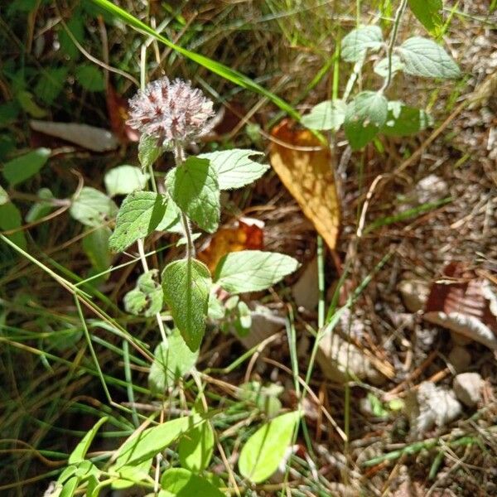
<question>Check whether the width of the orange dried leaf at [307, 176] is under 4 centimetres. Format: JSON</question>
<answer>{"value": true}</answer>
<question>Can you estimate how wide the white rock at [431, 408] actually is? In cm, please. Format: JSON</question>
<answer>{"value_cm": 1.9}</answer>
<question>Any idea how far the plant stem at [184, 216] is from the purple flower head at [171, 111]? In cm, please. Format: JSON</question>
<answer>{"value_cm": 4.0}</answer>
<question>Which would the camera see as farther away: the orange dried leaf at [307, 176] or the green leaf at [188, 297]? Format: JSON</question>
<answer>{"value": "orange dried leaf"}</answer>
